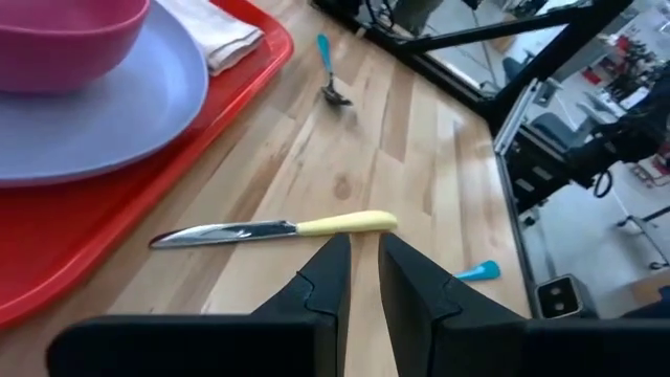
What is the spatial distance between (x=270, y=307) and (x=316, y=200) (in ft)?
0.835

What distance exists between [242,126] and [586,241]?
10.989ft

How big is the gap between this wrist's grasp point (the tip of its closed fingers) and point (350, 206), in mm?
224

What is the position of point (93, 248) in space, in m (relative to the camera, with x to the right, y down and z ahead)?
(-0.131, 0.031, 0.181)

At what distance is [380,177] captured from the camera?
38.9 cm

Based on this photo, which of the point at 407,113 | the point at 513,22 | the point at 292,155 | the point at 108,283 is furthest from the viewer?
the point at 513,22

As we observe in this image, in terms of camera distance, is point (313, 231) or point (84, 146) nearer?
point (84, 146)

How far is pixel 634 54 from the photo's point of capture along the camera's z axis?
3932mm

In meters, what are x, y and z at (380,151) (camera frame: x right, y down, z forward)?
(0.054, -0.050, 0.422)

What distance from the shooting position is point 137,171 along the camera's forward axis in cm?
24.0

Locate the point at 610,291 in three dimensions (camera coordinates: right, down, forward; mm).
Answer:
(2016, 739, 2470)

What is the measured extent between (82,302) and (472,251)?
360 millimetres

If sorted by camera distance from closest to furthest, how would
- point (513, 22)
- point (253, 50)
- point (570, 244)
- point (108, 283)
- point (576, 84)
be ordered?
1. point (108, 283)
2. point (253, 50)
3. point (513, 22)
4. point (570, 244)
5. point (576, 84)

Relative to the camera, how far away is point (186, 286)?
213mm

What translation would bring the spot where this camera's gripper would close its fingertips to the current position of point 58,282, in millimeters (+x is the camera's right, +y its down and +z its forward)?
(-146, 25, 54)

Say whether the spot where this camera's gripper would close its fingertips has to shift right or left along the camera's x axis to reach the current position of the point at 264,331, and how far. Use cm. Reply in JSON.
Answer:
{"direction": "left", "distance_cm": 1.8}

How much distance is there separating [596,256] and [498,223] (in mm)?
2999

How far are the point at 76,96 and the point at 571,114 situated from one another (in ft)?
13.012

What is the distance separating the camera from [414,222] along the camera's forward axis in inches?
14.52

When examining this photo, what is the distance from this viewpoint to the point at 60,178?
184 mm

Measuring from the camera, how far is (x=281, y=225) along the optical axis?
0.895 ft

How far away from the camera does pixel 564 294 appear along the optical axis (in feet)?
1.155

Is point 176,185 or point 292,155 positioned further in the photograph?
point 292,155

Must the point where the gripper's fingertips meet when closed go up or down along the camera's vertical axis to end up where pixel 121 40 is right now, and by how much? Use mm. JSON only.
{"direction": "up", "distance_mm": 112}

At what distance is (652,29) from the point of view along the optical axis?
3.838 m

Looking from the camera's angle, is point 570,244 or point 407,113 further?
point 570,244

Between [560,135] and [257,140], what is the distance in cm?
244.7
